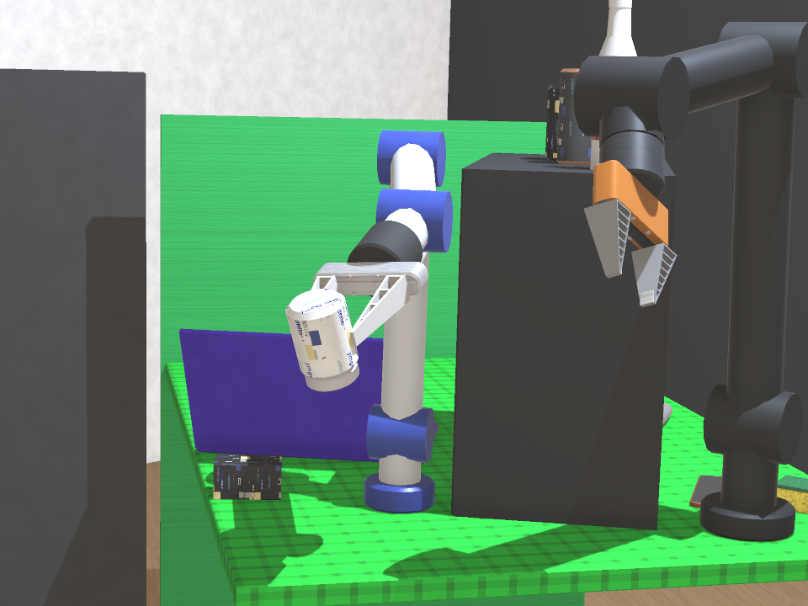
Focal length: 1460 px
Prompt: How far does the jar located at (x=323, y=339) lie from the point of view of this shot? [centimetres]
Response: 150 cm

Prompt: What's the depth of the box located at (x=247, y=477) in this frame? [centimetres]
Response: 201 cm

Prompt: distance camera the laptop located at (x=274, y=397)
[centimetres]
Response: 219 cm

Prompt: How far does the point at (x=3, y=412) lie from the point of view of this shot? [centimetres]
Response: 314 cm

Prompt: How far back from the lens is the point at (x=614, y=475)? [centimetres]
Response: 193 cm

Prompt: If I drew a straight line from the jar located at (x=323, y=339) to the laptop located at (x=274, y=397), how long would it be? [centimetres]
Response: 71 cm

